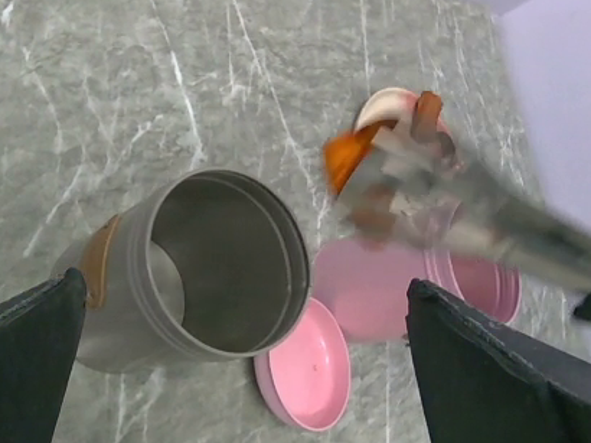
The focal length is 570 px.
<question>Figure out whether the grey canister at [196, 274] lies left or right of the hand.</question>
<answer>left</answer>
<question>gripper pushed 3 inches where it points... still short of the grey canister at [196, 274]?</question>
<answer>Yes.</answer>
